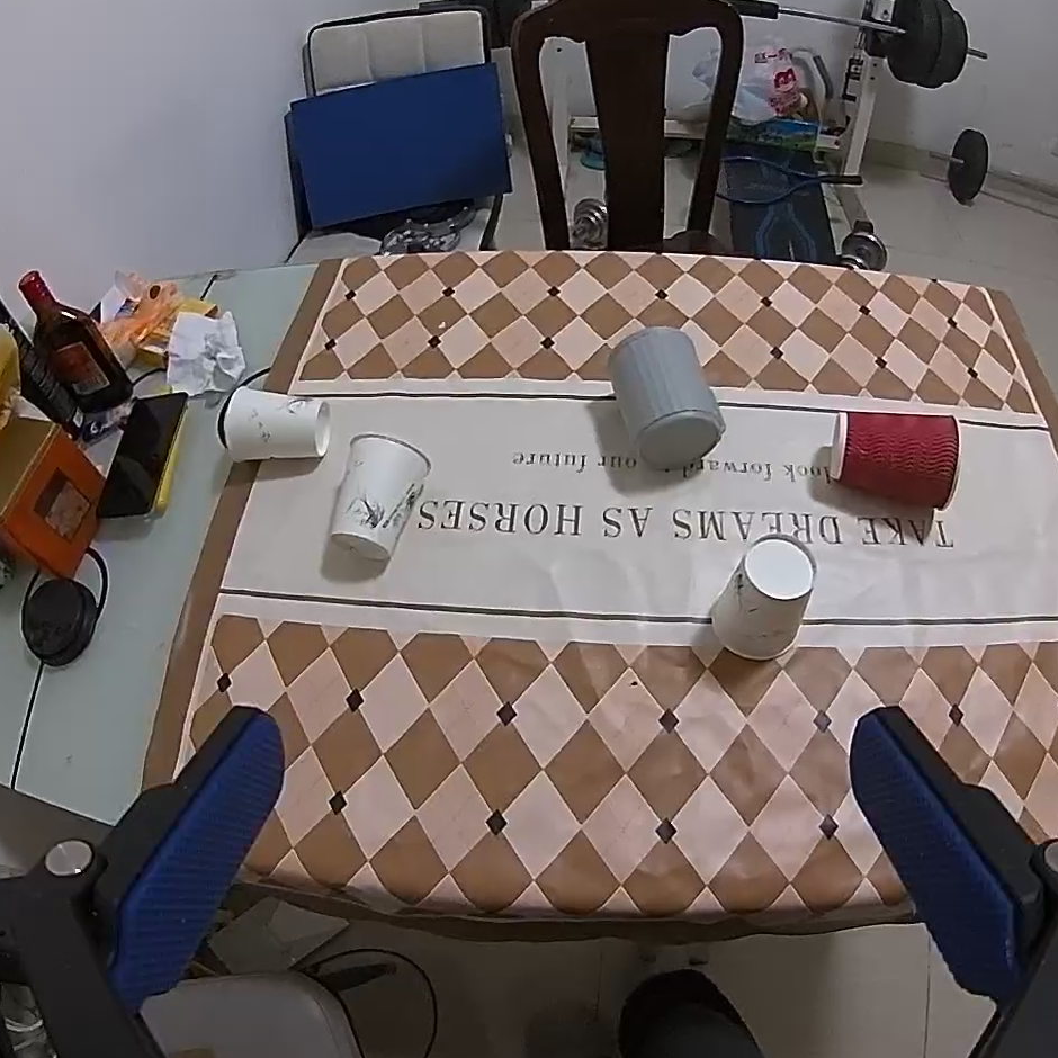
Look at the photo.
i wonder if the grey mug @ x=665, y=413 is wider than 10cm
no

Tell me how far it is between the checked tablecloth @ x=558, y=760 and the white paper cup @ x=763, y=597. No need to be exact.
18cm

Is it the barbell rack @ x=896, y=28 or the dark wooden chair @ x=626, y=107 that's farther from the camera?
the barbell rack

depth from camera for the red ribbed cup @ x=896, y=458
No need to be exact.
52cm

